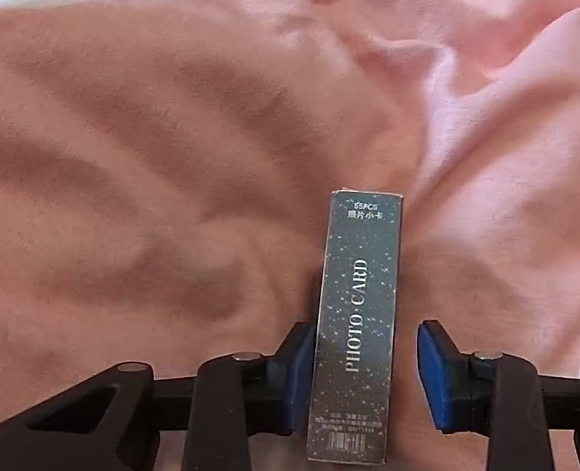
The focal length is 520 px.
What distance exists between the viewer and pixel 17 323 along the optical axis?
0.123 m

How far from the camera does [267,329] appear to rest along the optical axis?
18.0cm

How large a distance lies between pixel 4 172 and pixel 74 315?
45 millimetres

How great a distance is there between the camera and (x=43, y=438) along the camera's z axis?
0.226 feet

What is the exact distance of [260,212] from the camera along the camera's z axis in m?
0.186

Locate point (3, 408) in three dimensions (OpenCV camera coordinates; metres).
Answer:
(-0.069, 0.041, 0.105)

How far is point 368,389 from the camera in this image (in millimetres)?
137

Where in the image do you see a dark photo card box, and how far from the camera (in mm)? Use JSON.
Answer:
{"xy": [357, 331], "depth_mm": 144}

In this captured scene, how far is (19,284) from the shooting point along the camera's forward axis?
0.426ft

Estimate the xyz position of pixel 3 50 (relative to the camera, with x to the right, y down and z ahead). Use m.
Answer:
(-0.088, -0.053, 0.133)

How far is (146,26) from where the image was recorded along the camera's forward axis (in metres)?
0.162

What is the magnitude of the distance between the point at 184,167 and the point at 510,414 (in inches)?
4.93

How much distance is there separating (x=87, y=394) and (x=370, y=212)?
3.98 inches

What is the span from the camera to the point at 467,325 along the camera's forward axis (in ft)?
0.589

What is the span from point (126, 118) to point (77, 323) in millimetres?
65

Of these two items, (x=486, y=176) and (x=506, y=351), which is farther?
(x=486, y=176)

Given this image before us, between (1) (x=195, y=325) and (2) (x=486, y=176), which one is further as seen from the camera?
(2) (x=486, y=176)

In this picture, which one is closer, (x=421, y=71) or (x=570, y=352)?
(x=570, y=352)
